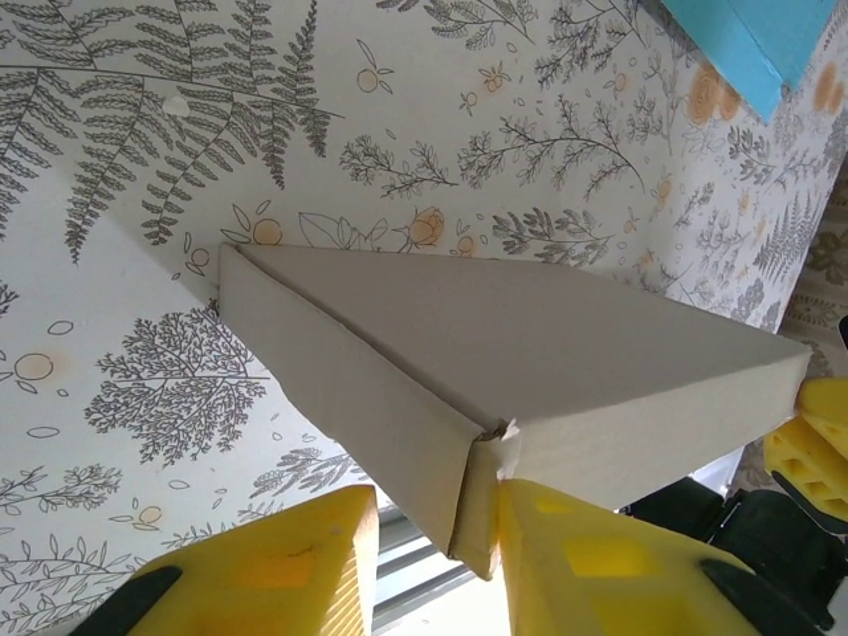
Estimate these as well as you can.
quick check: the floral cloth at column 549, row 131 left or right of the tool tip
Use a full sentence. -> Relative to my fingers, the floral cloth at column 549, row 131 is on my right.
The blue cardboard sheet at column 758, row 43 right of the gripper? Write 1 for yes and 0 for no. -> 1
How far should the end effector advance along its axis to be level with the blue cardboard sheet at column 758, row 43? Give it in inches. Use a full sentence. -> The along-axis distance from the fingertips to the blue cardboard sheet at column 758, row 43 works out to 11.9 inches.
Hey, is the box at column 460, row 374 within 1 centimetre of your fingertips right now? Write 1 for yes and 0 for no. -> 0
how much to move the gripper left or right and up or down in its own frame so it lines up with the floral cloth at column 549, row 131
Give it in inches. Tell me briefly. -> It's 2.3 inches to the right and 1.7 inches up.
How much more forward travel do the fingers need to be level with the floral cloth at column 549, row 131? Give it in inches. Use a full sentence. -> To be level with the floral cloth at column 549, row 131, the gripper must still advance 8.0 inches.
